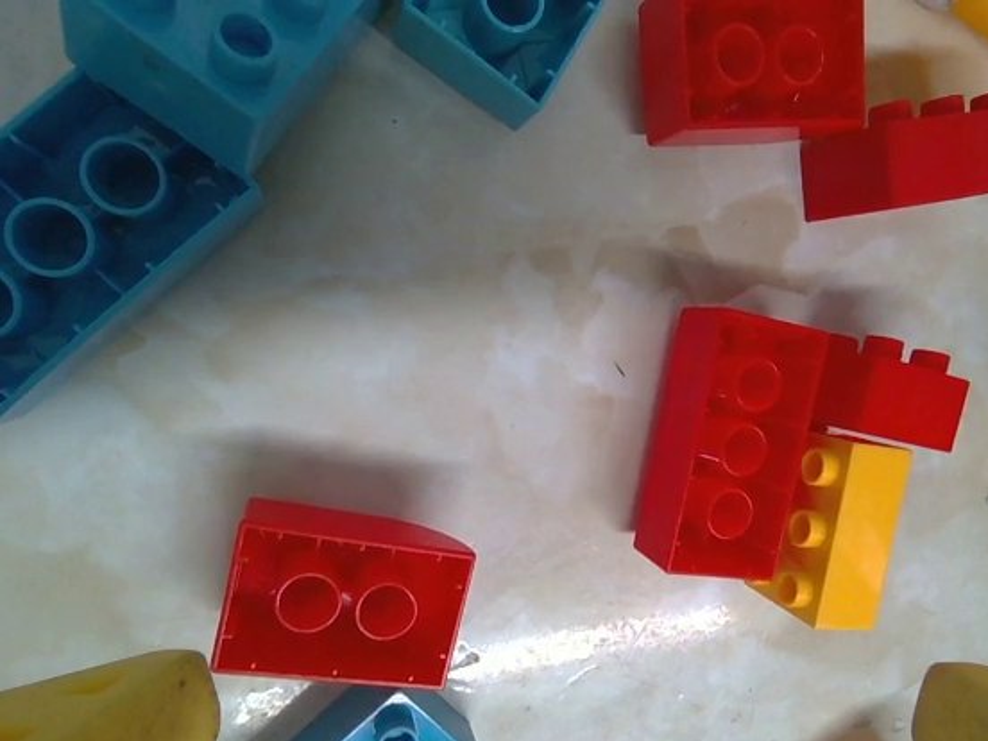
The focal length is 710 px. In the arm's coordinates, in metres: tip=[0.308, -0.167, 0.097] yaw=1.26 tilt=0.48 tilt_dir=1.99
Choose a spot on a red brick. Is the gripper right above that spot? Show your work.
Red brick: pixel (344, 595)
Going straight down, the gripper lands at: (463, 556)
Offset right in the picture ≈ -0.025 m
Offset up in the picture ≈ -0.008 m
Picture right, in the arm's axes = (cos(yaw), sin(yaw)) = (cos(1.26), sin(1.26)) = (0.306, 0.952)
Picture up, in the arm's axes = (-sin(yaw), cos(yaw)) = (-0.952, 0.306)
Move = offset right * picture right + offset up * picture up = -0.025 * (0.306, 0.952) + (-0.008) * (-0.952, 0.306) = (0.000, -0.026) m
Target = tip + move = (0.308, -0.167) + (0.000, -0.026) = (0.308, -0.193) m
Length of the move = sqrt(0.000^2 + (-0.026)^2) = 0.026 m
Lined up (within 0.02 m)? 0.026 >= 0.02, so no
